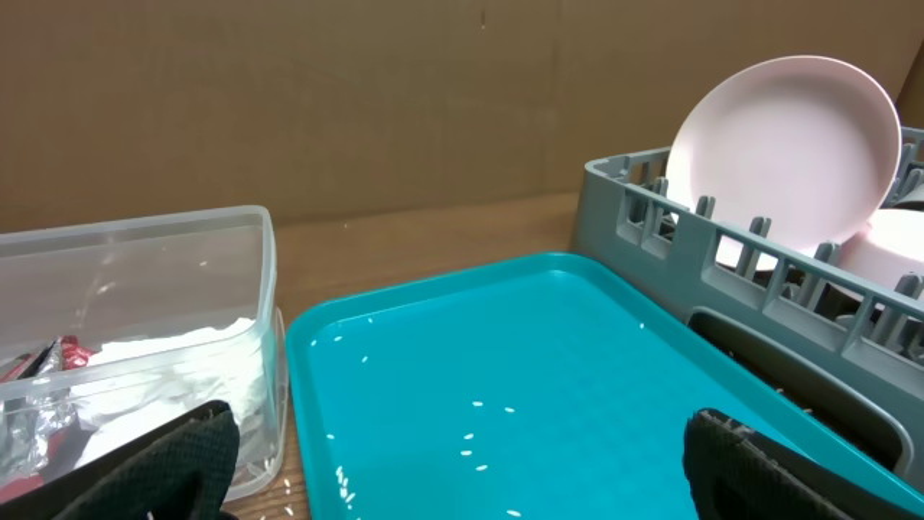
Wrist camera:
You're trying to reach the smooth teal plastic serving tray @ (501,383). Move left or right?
right
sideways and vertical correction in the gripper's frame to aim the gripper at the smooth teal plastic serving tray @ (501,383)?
right 1.1 in and down 6.2 in
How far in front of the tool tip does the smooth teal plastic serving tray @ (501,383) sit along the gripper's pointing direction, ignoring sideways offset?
7.8 in
